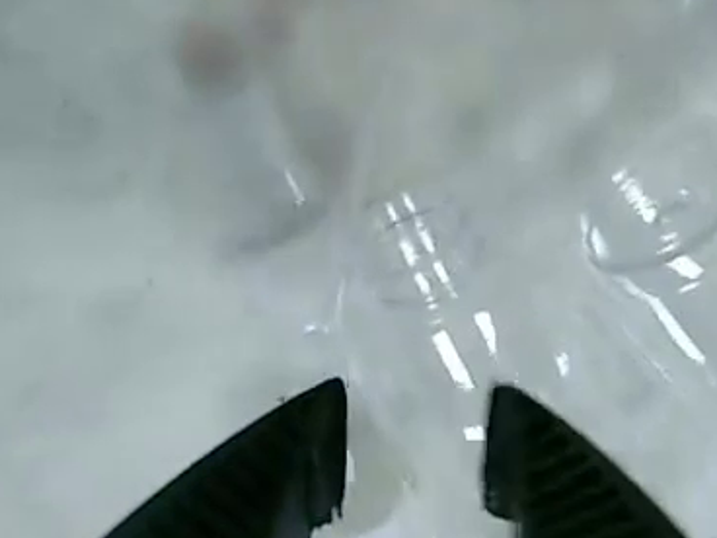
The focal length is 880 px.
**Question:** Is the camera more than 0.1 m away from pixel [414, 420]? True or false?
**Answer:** True

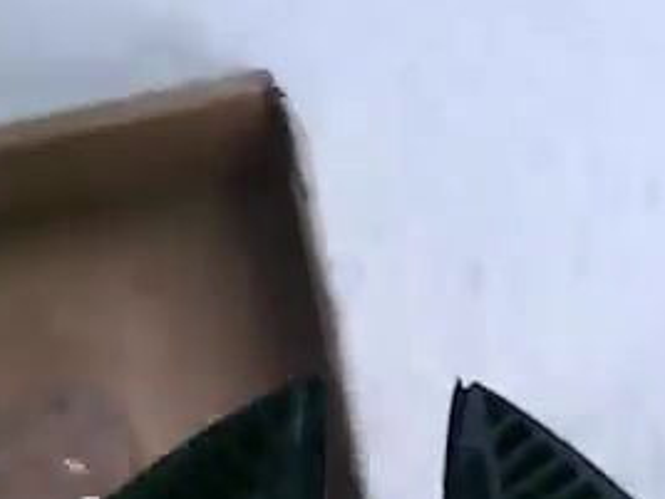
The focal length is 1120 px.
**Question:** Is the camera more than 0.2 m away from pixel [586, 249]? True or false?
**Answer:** True

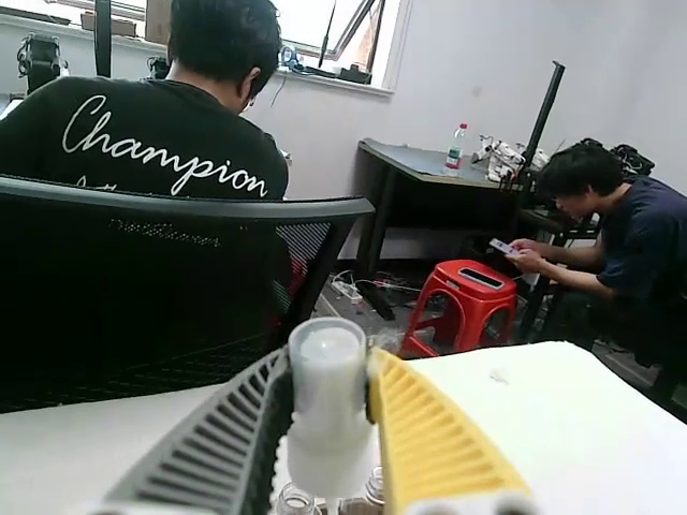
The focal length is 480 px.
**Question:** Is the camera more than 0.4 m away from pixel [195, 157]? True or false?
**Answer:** True

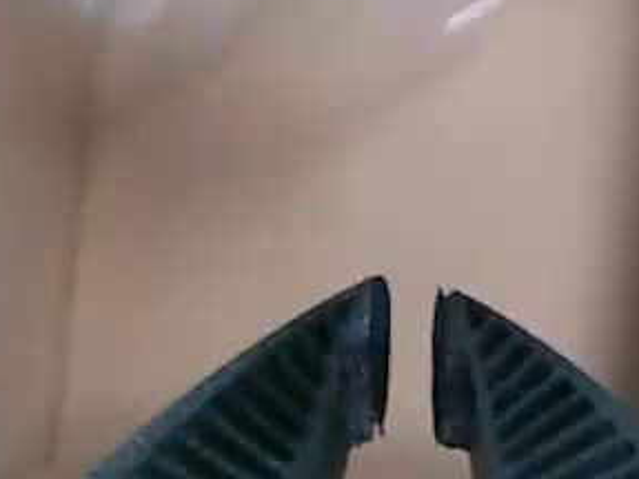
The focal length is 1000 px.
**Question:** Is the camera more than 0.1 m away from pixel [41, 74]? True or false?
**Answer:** True

